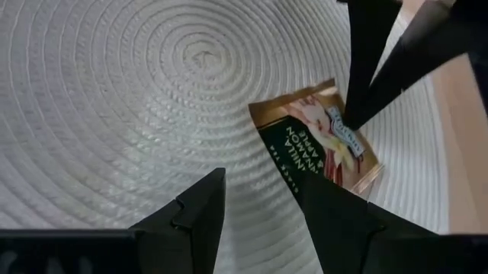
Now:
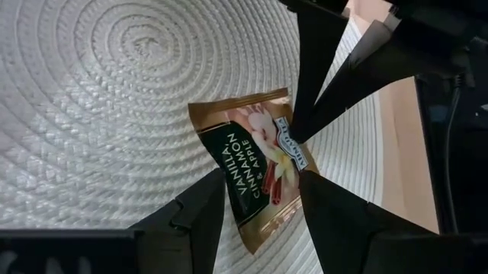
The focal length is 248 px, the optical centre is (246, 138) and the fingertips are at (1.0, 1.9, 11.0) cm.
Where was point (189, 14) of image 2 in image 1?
[234, 25]
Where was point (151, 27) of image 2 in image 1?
[204, 41]
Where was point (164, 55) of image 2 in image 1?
[219, 65]
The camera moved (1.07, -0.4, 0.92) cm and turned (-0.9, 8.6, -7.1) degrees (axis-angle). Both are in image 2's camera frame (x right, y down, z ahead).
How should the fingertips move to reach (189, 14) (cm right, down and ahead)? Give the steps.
Same point in image 1: (234, 25)
Lens distortion: small
Without the rotation = (234, 25) rotated by (0.9, -8.6, 7.1) degrees = (211, 16)
Parallax in x = 211 - 189 = 22 px
Pixels from centre = 211 - 246 = -35 px
Depth = (focal length · move right - pixels from centre · move ahead) / parallax = (248 · 1.07 - (-35) · 0.92) / 22 = (265.36 - (-32.2)) / 22 = 297.56 / 22 = 13.5 cm
Right of the camera = (x - centre x) · depth / focal length = (189 - 246) · 13.5 / 248 = -3.1 cm
Down from the camera = (y - centre y) · depth / focal length = (14 - 138) · 13.5 / 248 = -6.8 cm
Offset = (right, down, depth) - fingertips = (-3.1, -6.8, 13.5) - (1.0, 1.9, 11.0) = (-4.1, -8.7, 2.5) cm
If I closed now, would that point be between the fingertips? no
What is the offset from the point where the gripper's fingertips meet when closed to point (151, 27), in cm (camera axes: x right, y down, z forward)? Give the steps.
Same point in image 1: (204, 41)
Lens distortion: small
Without the rotation = (204, 41) rotated by (0.9, -8.6, 7.1) degrees = (177, 26)
Parallax in x = 177 - 151 = 26 px
Pixels from centre = 177 - 246 = -69 px
Depth = (focal length · move right - pixels from centre · move ahead) / parallax = (248 · 1.07 - (-69) · 0.92) / 26 = (265.36 - (-63.48)) / 26 = 328.84 / 26 = 12.6 cm
Right of the camera ≈ -4.9 cm
Down from the camera ≈ -5.8 cm
Offset = (right, down, depth) - fingertips = (-4.9, -5.8, 12.6) - (1.0, 1.9, 11.0) = (-5.9, -7.7, 1.6) cm
If I closed now, would that point be between the fingertips? no
